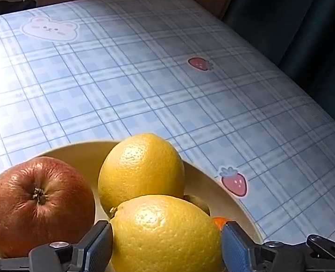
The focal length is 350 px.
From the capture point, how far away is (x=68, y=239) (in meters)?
0.172

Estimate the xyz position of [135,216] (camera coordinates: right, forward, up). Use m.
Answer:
(-0.014, 0.150, -0.035)

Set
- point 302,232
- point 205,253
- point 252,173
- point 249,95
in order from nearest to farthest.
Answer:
point 205,253 < point 302,232 < point 252,173 < point 249,95

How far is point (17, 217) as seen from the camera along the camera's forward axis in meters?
0.159

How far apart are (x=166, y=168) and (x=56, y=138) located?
108 millimetres

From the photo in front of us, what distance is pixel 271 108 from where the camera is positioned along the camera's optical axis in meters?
0.382

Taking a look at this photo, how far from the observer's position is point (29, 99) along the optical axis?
0.945ft

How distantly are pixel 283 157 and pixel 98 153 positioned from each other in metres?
0.188

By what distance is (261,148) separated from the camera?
33.2cm

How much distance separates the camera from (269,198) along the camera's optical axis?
0.295 metres

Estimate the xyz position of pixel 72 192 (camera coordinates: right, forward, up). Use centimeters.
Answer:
(-4.9, 17.5, -2.9)

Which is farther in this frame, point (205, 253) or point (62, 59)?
point (62, 59)

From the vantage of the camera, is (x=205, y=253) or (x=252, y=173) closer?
(x=205, y=253)

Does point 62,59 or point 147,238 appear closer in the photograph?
point 147,238

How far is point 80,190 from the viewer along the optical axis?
7.11 inches

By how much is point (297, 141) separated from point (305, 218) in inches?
3.83

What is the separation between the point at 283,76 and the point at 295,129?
0.336ft

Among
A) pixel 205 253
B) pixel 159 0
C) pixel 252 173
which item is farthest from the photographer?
pixel 159 0

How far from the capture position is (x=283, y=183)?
0.311m

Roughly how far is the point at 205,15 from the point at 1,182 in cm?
40.7

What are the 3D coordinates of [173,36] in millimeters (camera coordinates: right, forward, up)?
(7, 420, 123)

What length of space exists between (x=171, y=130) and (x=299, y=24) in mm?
345

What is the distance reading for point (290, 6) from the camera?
52.7 centimetres
